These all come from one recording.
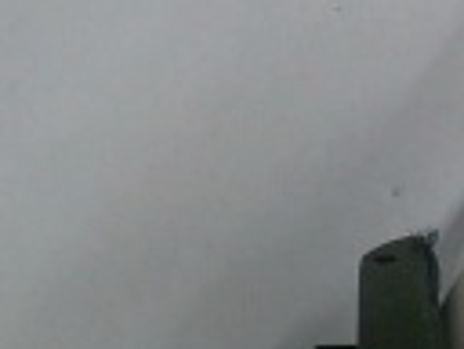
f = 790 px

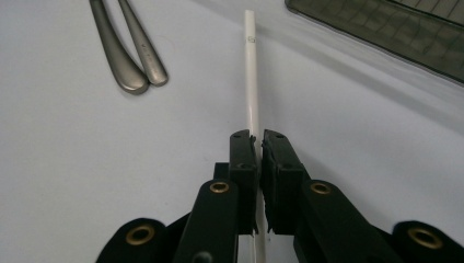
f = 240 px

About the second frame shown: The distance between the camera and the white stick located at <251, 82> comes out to fourteen centimetres.
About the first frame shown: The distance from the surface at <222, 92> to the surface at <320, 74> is two centimetres.
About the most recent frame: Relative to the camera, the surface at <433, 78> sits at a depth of fourteen centimetres.
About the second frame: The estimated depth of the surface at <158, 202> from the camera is twelve centimetres.
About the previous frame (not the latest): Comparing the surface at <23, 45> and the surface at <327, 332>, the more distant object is the surface at <23, 45>.
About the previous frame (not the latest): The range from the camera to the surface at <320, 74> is fifteen centimetres.
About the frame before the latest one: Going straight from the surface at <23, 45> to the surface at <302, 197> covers six centimetres.
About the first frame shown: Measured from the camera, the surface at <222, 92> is fifteen centimetres away.
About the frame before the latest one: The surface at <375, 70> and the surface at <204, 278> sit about five centimetres from each other.
